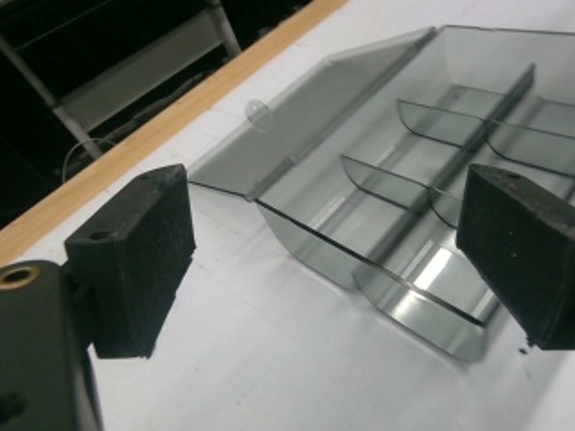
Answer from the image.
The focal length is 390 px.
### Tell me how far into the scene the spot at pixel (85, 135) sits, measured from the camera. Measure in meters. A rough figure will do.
The spot at pixel (85, 135) appears at a camera distance of 1.48 m.

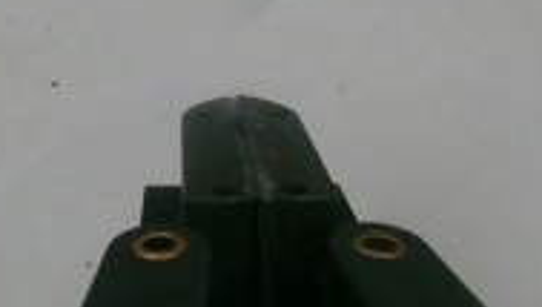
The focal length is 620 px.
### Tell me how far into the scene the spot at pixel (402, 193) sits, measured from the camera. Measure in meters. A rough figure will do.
The spot at pixel (402, 193) appears at a camera distance of 0.14 m.

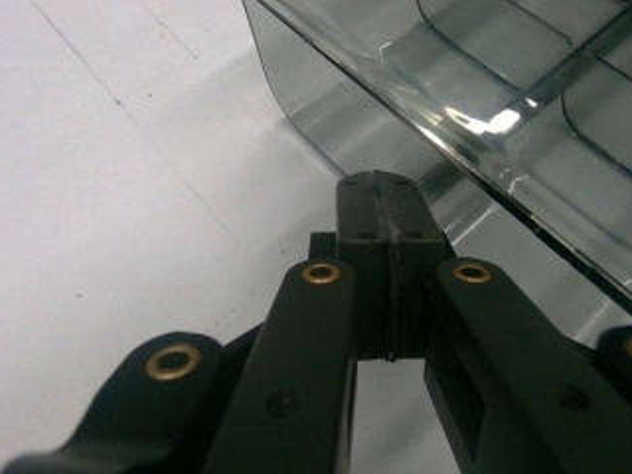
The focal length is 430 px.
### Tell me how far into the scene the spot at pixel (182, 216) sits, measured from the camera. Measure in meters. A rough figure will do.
The spot at pixel (182, 216) appears at a camera distance of 0.13 m.

